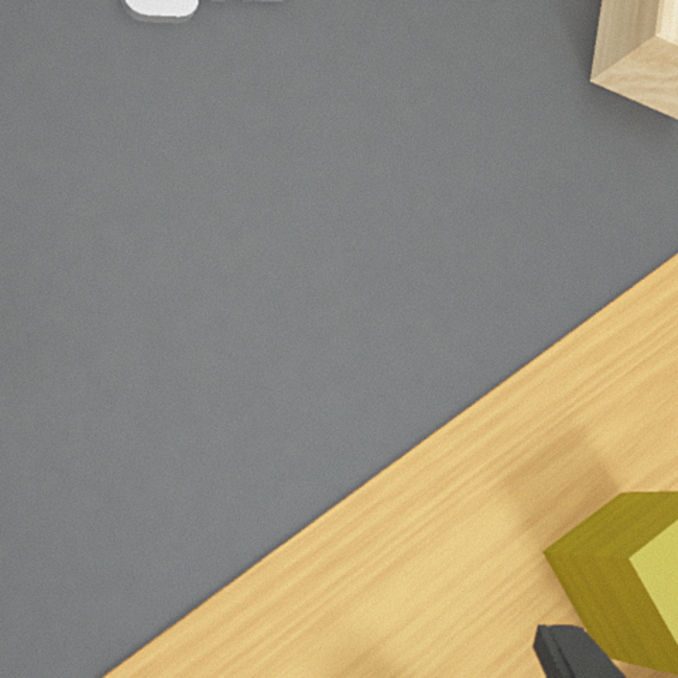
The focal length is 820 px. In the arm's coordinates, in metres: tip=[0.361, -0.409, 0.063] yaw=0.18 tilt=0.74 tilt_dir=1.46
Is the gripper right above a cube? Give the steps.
Cube: pixel (663, 579)
Spot straight below the gripper: (119, 588)
Gap right in the picture: about 0.128 m
Gap up in the picture: about -0.003 m
Picture right, in the arm's axes = (cos(yaw), sin(yaw)) = (cos(0.18), sin(0.18)) = (0.984, 0.179)
Picture up, in the arm's axes = (-sin(yaw), cos(yaw)) = (-0.179, 0.984)
Move = gap right * picture right + gap up * picture up = 0.128 * (0.984, 0.179) + (-0.003) * (-0.179, 0.984) = (0.126, 0.020) m
Goal = tip + move = (0.361, -0.409) + (0.126, 0.020) = (0.487, -0.389) m
Distance to move = sqrt(0.126^2 + 0.020^2) = 0.128 m
Lined up (within 0.02 m)? 0.128 >= 0.02, so no
